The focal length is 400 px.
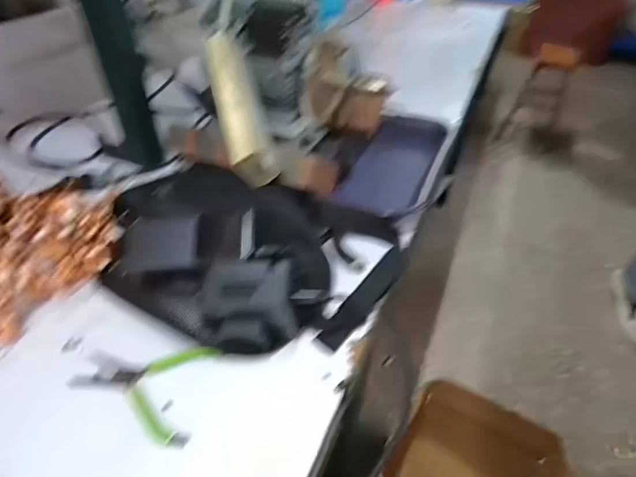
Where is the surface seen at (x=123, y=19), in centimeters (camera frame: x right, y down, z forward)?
(-22.6, -25.5, 46.7)

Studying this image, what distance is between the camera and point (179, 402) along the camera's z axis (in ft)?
1.114

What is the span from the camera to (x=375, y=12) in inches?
52.22

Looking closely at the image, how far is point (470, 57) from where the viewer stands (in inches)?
51.73

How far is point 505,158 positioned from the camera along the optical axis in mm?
1986

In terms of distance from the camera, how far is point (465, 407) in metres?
0.788

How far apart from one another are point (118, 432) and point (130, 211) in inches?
9.02

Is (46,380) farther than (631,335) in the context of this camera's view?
No

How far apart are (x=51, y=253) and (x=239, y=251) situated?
0.219m

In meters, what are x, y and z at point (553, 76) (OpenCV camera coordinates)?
(1.122, -0.771, 1.909)

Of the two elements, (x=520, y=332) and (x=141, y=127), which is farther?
(x=520, y=332)

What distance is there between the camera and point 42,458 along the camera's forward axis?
0.997 ft

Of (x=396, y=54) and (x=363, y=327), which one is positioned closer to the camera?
(x=363, y=327)

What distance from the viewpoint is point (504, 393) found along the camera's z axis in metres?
1.106

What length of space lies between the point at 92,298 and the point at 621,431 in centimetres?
125.3

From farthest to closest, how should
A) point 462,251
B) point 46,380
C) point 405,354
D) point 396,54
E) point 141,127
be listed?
point 462,251 > point 396,54 > point 405,354 > point 141,127 > point 46,380

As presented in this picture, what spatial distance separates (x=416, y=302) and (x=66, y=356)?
3.527ft

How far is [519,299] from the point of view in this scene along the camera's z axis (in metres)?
1.284

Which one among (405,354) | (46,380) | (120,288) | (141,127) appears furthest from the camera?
(405,354)

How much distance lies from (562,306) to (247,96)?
1.158m

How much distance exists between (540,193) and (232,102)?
5.557 ft

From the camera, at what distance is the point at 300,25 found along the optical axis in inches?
20.21

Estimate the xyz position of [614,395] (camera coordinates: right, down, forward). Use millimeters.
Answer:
(777, 412, 1050)
